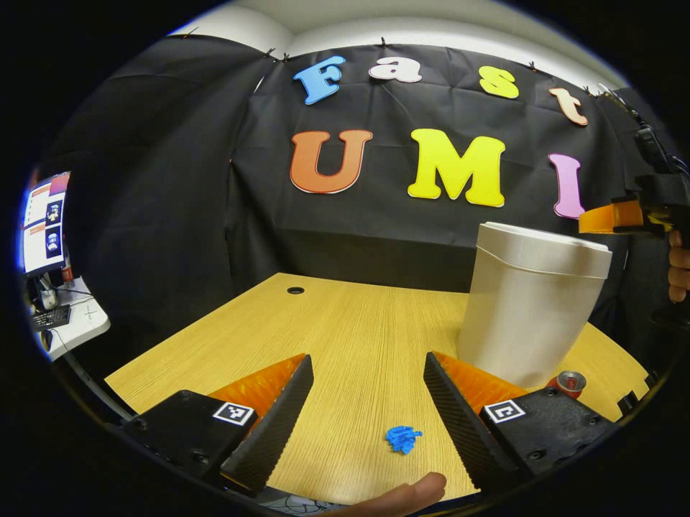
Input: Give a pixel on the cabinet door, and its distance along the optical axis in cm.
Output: I don't see any cabinet door in this image.
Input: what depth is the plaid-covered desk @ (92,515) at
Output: I'd need a view that shows the plaid-covered desk, and this one doesn't.
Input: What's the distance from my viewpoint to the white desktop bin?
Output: Relative to the camera, the white desktop bin sits at a depth of 19.4 centimetres.
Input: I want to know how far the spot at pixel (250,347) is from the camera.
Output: The spot at pixel (250,347) is at a depth of 35.1 centimetres.
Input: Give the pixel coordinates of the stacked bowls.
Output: I can't spot any stacked bowls.
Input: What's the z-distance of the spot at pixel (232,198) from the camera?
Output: The spot at pixel (232,198) appears at a camera distance of 74.9 centimetres.
